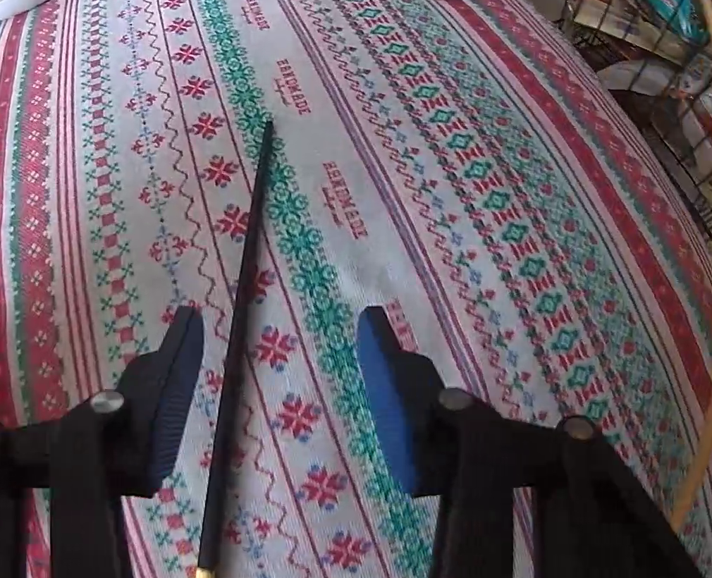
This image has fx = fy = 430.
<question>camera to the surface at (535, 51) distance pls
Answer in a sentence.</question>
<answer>It's roughly 23.1 centimetres from the lens.</answer>
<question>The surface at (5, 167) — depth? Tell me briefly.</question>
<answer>About 16.9 centimetres from the camera.</answer>
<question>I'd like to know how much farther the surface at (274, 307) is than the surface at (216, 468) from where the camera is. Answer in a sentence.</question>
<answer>The surface at (274, 307) sits 2.4 centimetres further back.</answer>
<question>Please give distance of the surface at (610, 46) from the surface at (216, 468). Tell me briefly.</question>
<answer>roughly 46.9 centimetres</answer>
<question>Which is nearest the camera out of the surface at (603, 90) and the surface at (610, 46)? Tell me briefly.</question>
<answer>The surface at (603, 90), by the look of it.</answer>
